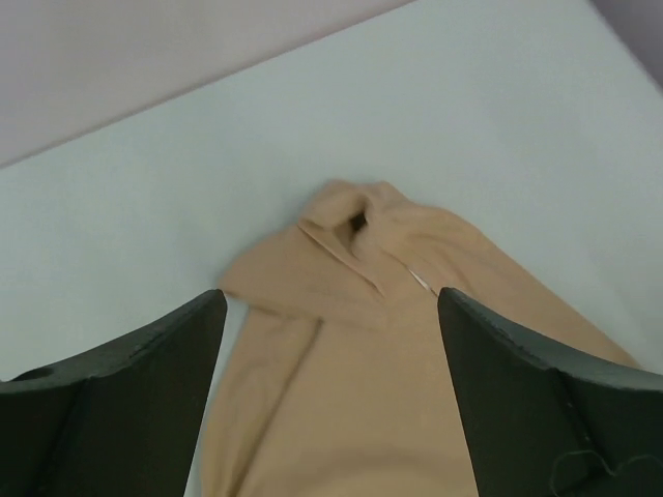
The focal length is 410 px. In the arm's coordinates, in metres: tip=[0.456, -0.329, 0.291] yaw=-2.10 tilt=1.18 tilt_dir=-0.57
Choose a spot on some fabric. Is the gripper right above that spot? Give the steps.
Fabric: pixel (335, 404)
Where the gripper would land: (307, 341)
Error right in the picture ≈ 0.027 m
Error up in the picture ≈ -0.061 m
Picture right, in the arm's axes = (cos(yaw), sin(yaw)) = (cos(-2.10), sin(-2.10)) = (-0.505, -0.863)
Picture up, in the arm's axes = (-sin(yaw), cos(yaw)) = (0.863, -0.505)
Move = error right × picture right + error up × picture up = 0.027 × (-0.505, -0.863) + (-0.061) × (0.863, -0.505) = (-0.066, 0.008) m
Goal = tip + move = (0.456, -0.329) + (-0.066, 0.008) = (0.390, -0.321) m
Length of the move = √((-0.066)² + 0.008²) = 0.066 m
Lined up (within 0.02 m)? 0.066 ≥ 0.02, so no
